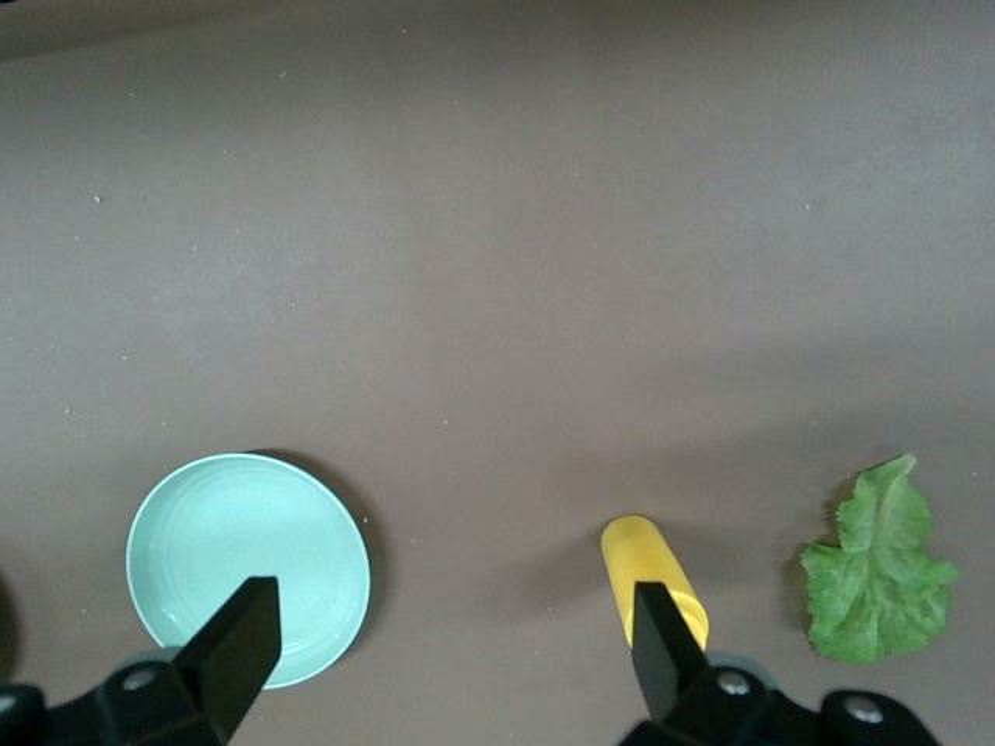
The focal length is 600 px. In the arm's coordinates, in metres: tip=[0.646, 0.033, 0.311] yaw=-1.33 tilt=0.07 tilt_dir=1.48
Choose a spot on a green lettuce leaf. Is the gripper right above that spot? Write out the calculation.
Green lettuce leaf: pixel (877, 568)
Spot straight below the gripper: (509, 414)
Offset right in the image: about 0.285 m
Offset up in the image: about -0.120 m
Image right, in the arm's axes = (cos(yaw), sin(yaw)) = (cos(-1.33), sin(-1.33)) = (0.238, -0.971)
Image up, in the arm's axes = (-sin(yaw), cos(yaw)) = (0.971, 0.238)
Move = offset right * image right + offset up * image up = 0.285 * (0.238, -0.971) + (-0.120) * (0.971, 0.238) = (-0.049, -0.305) m
New position = tip + move = (0.646, 0.033) + (-0.049, -0.305) = (0.597, -0.272) m
Distance to move = sqrt((-0.049)^2 + (-0.305)^2) = 0.309 m
Lined up (within 0.02 m)? 0.309 >= 0.02, so no
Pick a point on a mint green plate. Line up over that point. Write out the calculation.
Mint green plate: pixel (249, 544)
Spot straight below the gripper: (509, 414)
Offset right in the image: about -0.215 m
Offset up in the image: about -0.109 m
Image right, in the arm's axes = (cos(yaw), sin(yaw)) = (cos(-1.33), sin(-1.33)) = (0.238, -0.971)
Image up, in the arm's axes = (-sin(yaw), cos(yaw)) = (0.971, 0.238)
Move = offset right * image right + offset up * image up = -0.215 * (0.238, -0.971) + (-0.109) * (0.971, 0.238) = (-0.157, 0.183) m
New position = tip + move = (0.646, 0.033) + (-0.157, 0.183) = (0.489, 0.216) m
Distance to move = sqrt((-0.157)^2 + 0.183^2) = 0.241 m
Lined up before moving (within 0.02 m)? 0.241 >= 0.02, so no
